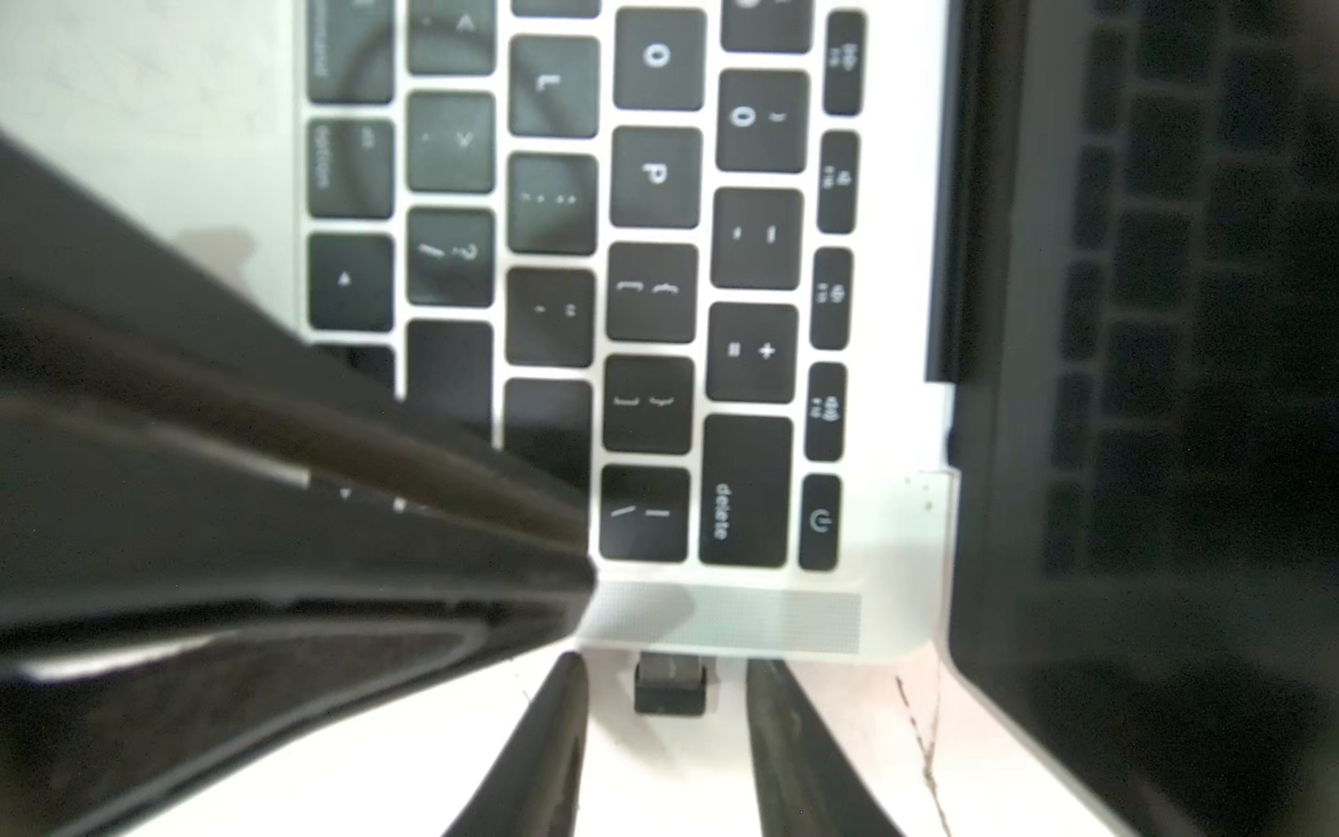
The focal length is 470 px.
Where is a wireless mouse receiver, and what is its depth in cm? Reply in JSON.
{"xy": [670, 684], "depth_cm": 9.3}
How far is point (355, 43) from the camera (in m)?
0.08
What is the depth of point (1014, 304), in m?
0.08
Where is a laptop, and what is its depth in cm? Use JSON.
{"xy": [898, 552], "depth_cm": 8.8}
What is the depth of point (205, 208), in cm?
8.4
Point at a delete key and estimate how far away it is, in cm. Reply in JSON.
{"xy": [747, 492], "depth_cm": 8.8}
